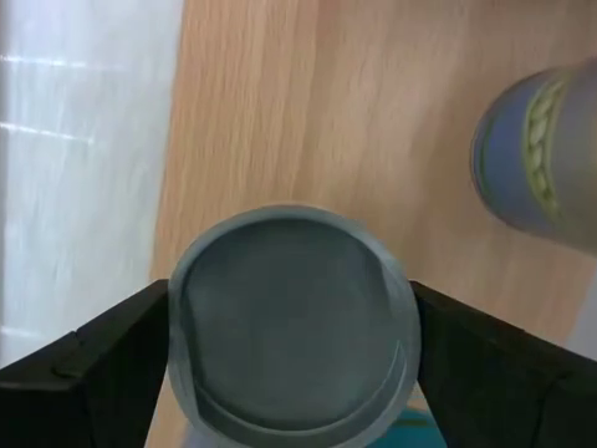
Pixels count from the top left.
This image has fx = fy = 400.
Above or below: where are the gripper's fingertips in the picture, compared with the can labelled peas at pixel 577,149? Below.
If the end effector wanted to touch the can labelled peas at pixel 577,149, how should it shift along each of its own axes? Right by 7.8 cm, up by 3.8 cm and forward by 1.2 cm.
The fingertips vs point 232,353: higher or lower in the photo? Higher.
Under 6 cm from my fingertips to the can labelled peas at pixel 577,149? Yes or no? No.
